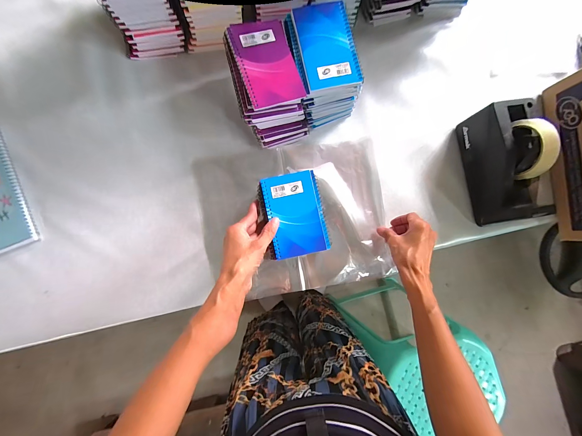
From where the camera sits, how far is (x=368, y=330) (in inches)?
34.15

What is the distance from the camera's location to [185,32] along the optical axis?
44.9 cm

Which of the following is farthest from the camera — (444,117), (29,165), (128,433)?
(444,117)

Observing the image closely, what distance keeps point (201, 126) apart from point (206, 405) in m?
1.270

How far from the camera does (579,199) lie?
468mm

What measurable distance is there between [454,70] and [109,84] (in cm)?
67.6

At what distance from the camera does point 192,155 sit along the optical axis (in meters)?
0.464

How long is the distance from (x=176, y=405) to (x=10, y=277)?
396 millimetres

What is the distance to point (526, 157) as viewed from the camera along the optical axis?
416 millimetres

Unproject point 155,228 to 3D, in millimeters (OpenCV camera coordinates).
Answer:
(-241, 19, 456)

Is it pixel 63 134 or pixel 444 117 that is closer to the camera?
pixel 63 134

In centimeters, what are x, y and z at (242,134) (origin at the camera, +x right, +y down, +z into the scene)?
(-9.0, -15.4, 47.4)

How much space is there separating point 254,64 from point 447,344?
0.467 metres

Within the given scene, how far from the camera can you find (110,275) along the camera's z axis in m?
0.446

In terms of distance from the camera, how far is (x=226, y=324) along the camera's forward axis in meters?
0.319

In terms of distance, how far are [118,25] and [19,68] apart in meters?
0.213

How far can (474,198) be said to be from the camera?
492 mm

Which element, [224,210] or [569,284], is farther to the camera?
[569,284]

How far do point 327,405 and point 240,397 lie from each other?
20.5cm

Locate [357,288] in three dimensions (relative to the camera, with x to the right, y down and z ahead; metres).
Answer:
(0.327, 0.347, 1.261)

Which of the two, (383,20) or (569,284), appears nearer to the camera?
(383,20)

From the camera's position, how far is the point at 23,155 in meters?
0.445

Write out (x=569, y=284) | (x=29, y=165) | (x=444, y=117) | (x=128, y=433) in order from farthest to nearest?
(x=569, y=284) → (x=444, y=117) → (x=29, y=165) → (x=128, y=433)
